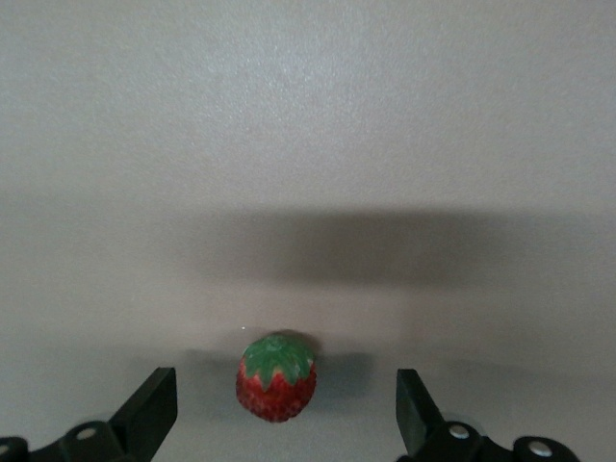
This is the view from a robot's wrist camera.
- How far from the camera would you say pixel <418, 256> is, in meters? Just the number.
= 0.150
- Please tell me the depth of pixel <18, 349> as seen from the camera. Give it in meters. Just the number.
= 0.174
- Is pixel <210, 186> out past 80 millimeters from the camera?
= yes
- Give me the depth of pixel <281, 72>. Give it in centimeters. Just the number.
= 14.1
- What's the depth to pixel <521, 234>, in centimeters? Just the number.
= 14.4
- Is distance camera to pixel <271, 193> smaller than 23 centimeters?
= yes
